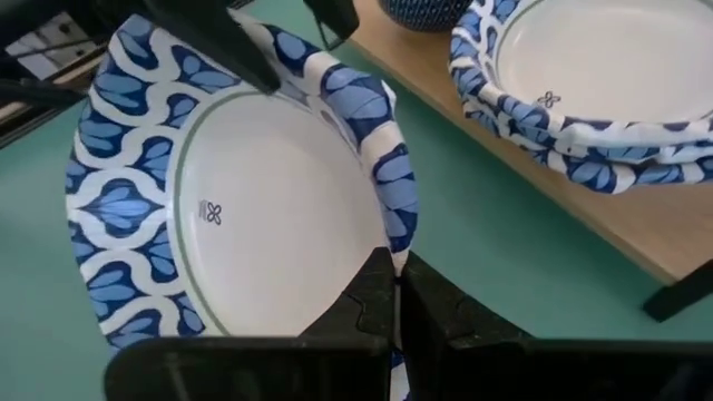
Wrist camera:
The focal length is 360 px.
**Question:** Can you tell how far the spot at column 619, row 316 is from the camera, in meters? Number only.
**Answer:** 0.214

**Question:** Range to the spot at column 158, row 306, in meters? Number only.
**Answer:** 0.164

**Question:** Is the spot at column 660, row 189 more in the foreground than the spot at column 208, row 183? Write 1 for yes and 0 for no.
**Answer:** 0

**Question:** Quick one: depth of the spot at column 350, row 271, in meters? Number only.
**Answer:** 0.133

**Question:** Estimate depth: the spot at column 91, row 206. (Unit: meters) Number only.
**Answer:** 0.163

**Question:** Depth of the spot at column 74, row 189 from the viewer, in meters? Number only.
**Answer:** 0.160

**Question:** How far are the spot at column 158, row 306 and the spot at column 74, row 189 from each other, in meters? Number only.
**Answer:** 0.065

**Question:** For the log: distance between the spot at column 619, row 316 and the spot at column 208, row 183, in meters? Number only.
**Answer:** 0.245

